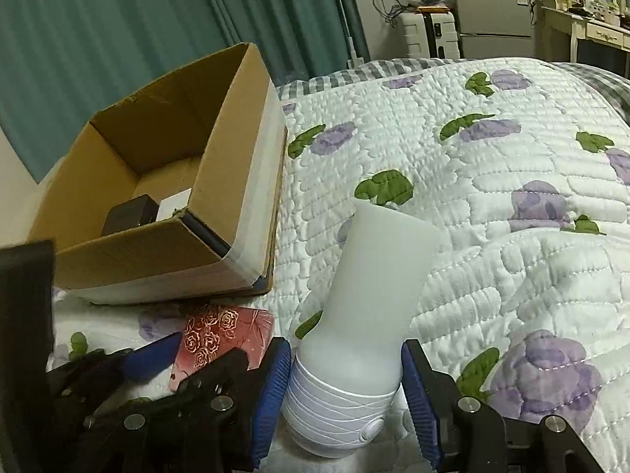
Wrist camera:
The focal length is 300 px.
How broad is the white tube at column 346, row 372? 3.2 centimeters
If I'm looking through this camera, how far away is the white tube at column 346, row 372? 10.0 centimeters
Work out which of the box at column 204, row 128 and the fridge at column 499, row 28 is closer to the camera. the box
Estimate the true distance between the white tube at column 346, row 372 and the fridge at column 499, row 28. 169.9 centimeters
